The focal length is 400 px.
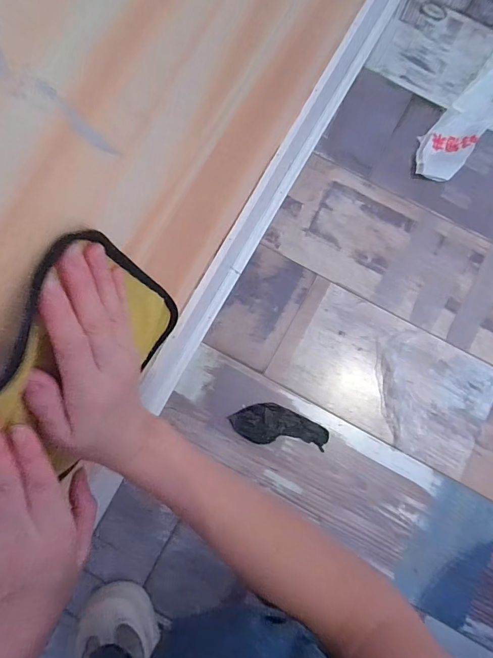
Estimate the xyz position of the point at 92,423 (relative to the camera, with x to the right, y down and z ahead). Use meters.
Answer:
(-0.102, 0.063, 0.263)

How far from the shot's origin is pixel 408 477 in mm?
556

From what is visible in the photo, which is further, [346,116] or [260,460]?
[346,116]

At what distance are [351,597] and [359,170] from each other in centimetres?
56.5

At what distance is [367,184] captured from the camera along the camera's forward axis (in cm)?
62.0

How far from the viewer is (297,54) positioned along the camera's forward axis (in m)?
0.407

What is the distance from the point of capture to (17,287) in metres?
0.197

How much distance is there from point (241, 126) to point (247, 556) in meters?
0.367

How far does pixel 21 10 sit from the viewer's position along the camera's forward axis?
0.132m

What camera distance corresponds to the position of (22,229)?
0.593 feet

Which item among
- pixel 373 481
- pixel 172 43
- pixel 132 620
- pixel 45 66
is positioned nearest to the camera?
pixel 45 66

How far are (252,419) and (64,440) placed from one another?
13.06 inches

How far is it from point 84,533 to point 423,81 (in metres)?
0.771

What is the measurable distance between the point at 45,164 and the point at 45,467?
0.596ft

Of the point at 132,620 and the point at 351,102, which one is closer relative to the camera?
the point at 132,620

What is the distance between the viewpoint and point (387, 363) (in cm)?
57.8

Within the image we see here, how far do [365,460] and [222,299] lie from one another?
308mm

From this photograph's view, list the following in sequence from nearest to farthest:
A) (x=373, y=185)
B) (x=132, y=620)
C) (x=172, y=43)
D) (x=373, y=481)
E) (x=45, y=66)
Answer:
(x=45, y=66)
(x=172, y=43)
(x=132, y=620)
(x=373, y=481)
(x=373, y=185)

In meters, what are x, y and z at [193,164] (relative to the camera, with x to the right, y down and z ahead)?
(-0.042, -0.130, 0.313)

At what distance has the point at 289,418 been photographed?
0.566 metres

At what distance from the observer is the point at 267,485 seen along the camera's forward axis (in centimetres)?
55.4

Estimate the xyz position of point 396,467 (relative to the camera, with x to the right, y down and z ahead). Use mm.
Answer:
(211, 194, 558)

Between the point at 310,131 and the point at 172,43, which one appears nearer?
the point at 172,43
